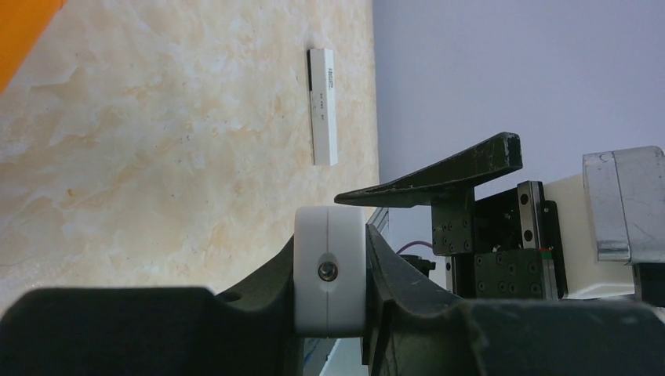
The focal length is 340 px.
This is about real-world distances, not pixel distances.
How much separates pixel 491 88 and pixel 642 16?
268 mm

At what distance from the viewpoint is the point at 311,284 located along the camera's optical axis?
0.094m

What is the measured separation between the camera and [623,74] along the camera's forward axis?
2.102 ft

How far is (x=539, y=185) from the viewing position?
0.187 meters

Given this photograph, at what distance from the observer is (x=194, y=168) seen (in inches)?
10.33

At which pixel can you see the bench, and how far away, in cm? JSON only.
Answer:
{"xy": [156, 156], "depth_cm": 23.0}

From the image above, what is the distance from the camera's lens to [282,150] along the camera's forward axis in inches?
15.24

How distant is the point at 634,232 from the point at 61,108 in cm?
26.0

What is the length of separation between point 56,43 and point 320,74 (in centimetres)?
29.8

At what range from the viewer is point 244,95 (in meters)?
0.316

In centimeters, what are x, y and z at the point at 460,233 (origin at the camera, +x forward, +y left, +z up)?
(22.2, -8.1, -3.0)

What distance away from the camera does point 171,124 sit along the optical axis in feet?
0.788

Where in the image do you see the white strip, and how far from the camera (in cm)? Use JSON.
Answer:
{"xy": [324, 106], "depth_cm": 44.2}

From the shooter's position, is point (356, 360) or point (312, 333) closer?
point (312, 333)

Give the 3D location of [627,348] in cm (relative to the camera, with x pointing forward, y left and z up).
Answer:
(3.2, -2.8, -1.5)

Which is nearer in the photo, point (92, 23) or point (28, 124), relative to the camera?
point (28, 124)

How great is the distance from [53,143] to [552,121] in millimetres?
809

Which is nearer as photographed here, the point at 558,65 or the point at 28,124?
the point at 28,124

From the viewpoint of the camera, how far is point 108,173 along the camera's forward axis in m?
0.199
